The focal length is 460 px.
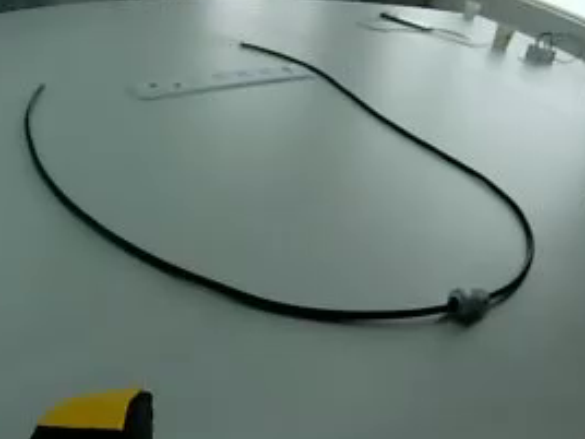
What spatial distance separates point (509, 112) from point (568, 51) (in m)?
1.962

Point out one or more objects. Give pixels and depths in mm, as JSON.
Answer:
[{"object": "gland", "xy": [468, 306], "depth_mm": 318}]

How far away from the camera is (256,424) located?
24.1 centimetres

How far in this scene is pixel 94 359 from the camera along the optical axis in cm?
25.8

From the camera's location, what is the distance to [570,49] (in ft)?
7.064

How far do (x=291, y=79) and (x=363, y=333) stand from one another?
0.489m

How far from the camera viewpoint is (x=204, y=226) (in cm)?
37.8

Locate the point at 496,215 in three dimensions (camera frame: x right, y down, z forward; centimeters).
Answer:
(21.7, -0.4, 46.0)

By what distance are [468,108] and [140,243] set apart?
2.014ft

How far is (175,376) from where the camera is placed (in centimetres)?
25.9

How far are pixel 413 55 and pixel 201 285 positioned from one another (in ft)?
2.790

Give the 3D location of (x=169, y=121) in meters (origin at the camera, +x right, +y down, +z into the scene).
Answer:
(-0.148, -0.110, 0.520)

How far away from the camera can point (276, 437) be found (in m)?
0.236

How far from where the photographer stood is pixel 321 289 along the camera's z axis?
338mm

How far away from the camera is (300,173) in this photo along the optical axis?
0.469 meters

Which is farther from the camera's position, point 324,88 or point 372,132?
point 324,88

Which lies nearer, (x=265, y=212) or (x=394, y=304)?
(x=394, y=304)

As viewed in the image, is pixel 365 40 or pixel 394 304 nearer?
pixel 394 304
